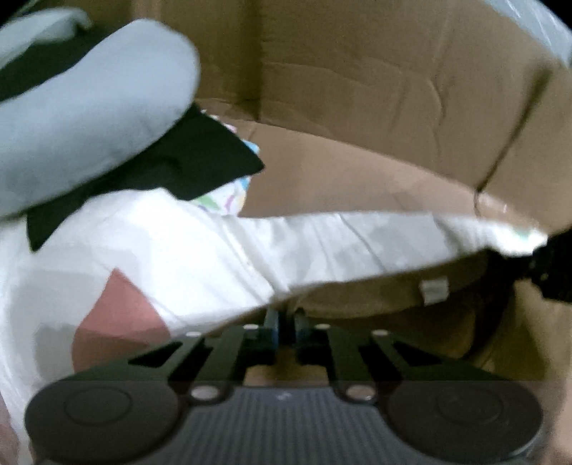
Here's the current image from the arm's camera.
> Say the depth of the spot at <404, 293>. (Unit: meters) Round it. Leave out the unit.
0.18
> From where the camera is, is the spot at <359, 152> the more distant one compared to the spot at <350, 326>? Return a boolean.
true
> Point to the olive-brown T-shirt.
<375, 300>
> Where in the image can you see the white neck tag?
<434, 290>
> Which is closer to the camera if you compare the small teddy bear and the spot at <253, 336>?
not visible
